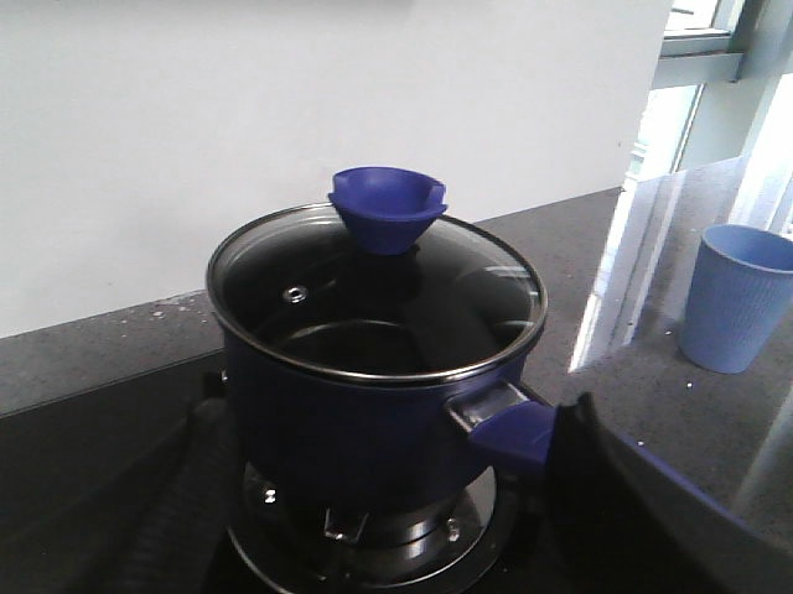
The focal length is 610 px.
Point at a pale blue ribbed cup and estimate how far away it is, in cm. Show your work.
Location: (741, 281)
Opposite edges: (723, 371), (755, 229)
Size in pixels = sqrt((755 - 723)**2 + (371 - 229)**2) = 146 px
True size ~ 12.0 cm
Distance from the camera = focal length * true size / size in pixels = 610 * 12.0 / 146 = 50.1 cm
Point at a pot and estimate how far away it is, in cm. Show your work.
Location: (387, 324)
Opposite edges: (226, 382), (543, 322)
Size in pixels = sqrt((543 - 226)**2 + (382 - 322)**2) = 323 px
True size ~ 15.0 cm
Distance from the camera = focal length * true size / size in pixels = 610 * 15.0 / 323 = 28.3 cm
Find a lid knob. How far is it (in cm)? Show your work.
Location: (387, 204)
Opposite edges: (337, 210), (444, 210)
Size in pixels = 444 - 337 = 107 px
True size ~ 4.8 cm
Distance from the camera = focal length * true size / size in pixels = 610 * 4.8 / 107 = 27.4 cm
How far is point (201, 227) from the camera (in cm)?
52.6
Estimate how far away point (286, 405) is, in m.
0.254
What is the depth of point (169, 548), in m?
0.081
